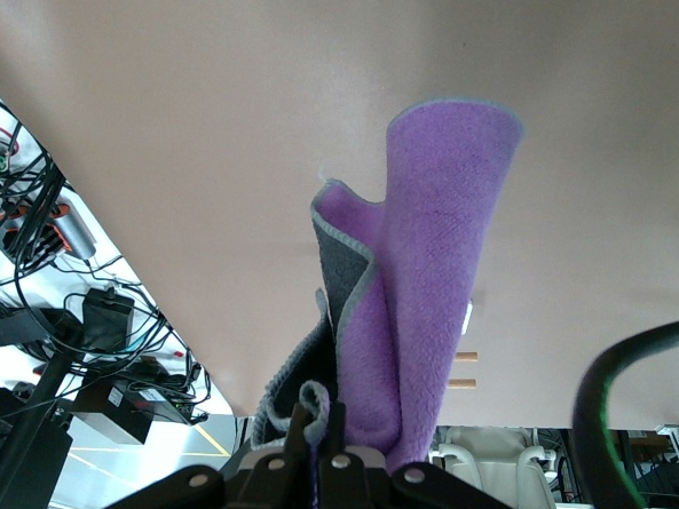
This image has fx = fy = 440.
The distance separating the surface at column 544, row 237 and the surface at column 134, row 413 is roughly 0.971 m.
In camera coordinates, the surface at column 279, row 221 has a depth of 0.589 m.
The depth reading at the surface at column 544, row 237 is 0.573 m.
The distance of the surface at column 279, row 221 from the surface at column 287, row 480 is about 0.495 m.
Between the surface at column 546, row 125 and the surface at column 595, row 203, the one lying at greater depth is the surface at column 595, row 203.
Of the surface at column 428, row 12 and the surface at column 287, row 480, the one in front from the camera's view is the surface at column 287, row 480.
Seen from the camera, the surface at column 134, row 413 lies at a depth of 1.042 m.
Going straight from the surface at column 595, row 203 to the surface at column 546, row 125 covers 0.140 m.
